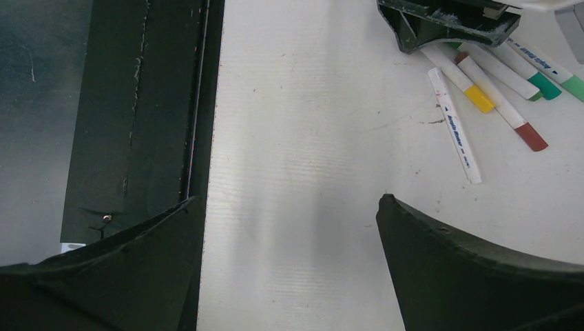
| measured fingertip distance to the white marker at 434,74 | 244 mm |
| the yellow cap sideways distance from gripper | 184 mm right |
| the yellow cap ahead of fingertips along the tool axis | 166 mm |
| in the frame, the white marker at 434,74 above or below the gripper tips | above |
